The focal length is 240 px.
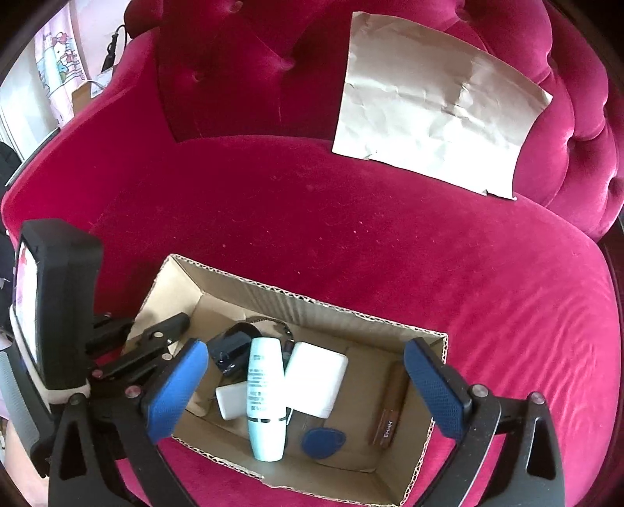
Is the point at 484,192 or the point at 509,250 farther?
the point at 484,192

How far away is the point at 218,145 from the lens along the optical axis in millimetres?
366

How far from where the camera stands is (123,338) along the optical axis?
144 mm

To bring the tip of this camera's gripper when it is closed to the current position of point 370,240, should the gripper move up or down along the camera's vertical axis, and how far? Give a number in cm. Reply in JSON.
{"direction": "up", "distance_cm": 6.7}

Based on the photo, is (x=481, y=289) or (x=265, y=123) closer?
(x=481, y=289)

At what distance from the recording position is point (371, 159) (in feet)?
1.037

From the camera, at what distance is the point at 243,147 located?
1.160ft

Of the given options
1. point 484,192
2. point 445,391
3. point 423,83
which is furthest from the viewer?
point 484,192

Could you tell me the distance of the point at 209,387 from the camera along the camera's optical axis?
0.178 m

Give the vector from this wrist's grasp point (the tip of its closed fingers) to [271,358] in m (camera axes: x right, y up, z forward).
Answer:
(-0.026, -0.023, 0.022)

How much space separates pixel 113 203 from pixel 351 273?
0.424 meters

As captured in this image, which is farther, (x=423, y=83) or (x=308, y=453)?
(x=423, y=83)

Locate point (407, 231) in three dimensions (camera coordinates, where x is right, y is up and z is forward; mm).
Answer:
(111, 42, 251)

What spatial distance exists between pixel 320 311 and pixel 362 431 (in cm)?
10.9

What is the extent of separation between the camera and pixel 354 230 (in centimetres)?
25.4

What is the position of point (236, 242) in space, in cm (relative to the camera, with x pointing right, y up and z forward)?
(-7.9, 2.9, 25.5)

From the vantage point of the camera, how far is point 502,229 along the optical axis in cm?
24.7

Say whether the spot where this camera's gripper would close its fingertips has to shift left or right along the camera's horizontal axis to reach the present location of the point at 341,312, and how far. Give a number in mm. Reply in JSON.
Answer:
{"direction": "right", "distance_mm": 19}

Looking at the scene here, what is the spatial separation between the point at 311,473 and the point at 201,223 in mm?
283

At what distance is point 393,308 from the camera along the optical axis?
211mm

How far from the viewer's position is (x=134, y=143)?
1.115 feet

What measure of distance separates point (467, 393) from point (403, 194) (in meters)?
0.265

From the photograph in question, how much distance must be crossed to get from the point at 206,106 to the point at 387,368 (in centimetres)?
51.4

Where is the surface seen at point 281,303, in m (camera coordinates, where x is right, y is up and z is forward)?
(-0.019, -0.024, 0.166)

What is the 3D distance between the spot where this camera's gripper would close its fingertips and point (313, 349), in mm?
47

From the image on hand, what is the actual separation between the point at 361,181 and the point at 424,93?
178mm

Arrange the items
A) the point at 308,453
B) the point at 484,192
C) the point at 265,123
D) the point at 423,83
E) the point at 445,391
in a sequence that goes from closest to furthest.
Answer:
the point at 445,391, the point at 308,453, the point at 423,83, the point at 484,192, the point at 265,123
